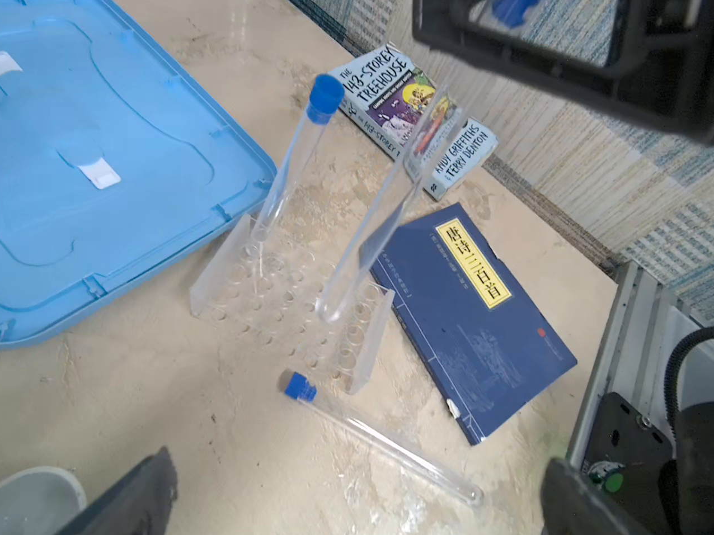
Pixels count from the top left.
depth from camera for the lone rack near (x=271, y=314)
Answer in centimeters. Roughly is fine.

Around 30 centimeters.

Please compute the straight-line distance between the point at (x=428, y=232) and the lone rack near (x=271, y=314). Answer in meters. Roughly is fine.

Around 0.17 meters.

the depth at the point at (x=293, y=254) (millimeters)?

Around 330 millimeters.

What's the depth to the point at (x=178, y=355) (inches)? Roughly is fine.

Around 10 inches.

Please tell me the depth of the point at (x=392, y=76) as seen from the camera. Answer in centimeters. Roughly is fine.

Around 48 centimeters.

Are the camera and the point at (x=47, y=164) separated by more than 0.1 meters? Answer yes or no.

Yes.

